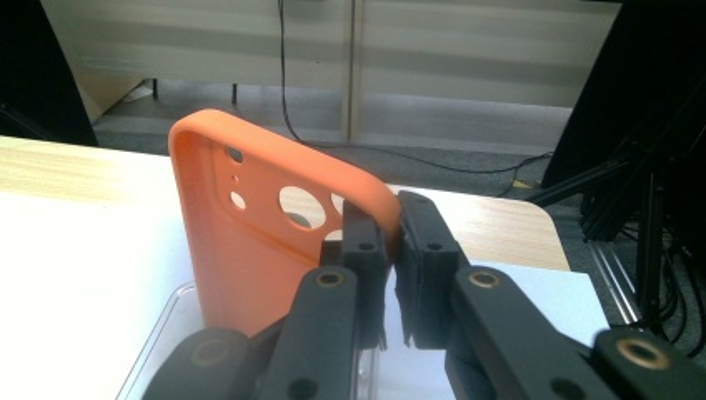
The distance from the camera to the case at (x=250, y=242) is 0.14 metres.
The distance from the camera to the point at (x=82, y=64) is 1.42 metres.
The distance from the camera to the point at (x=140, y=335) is 0.23 metres.
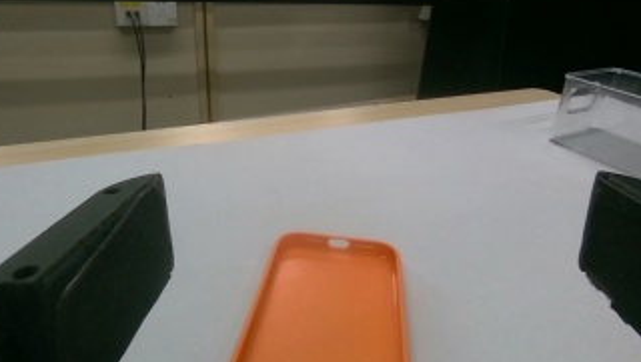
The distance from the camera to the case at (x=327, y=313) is 0.23 metres.
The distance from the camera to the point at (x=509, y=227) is 0.31 metres.
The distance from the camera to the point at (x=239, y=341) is 0.20 metres.
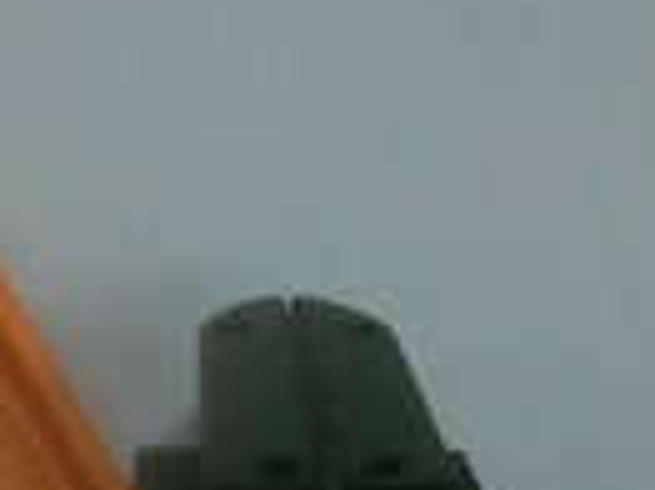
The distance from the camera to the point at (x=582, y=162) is 0.15 metres.
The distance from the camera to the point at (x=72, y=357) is 0.11 metres.
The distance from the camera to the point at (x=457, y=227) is 0.14 metres.
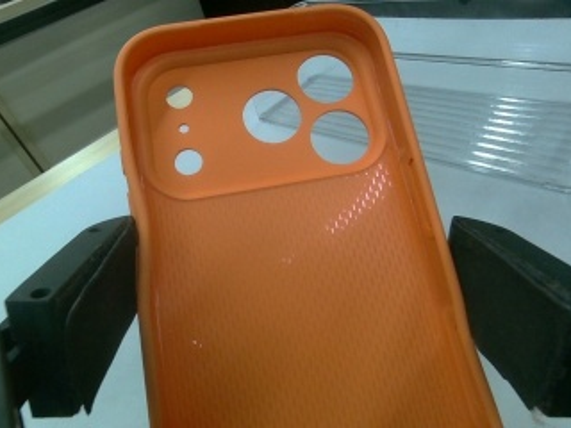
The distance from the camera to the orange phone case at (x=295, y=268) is 0.09 metres.
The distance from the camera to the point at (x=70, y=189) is 0.34 metres.
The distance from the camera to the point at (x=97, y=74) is 1.37 metres.
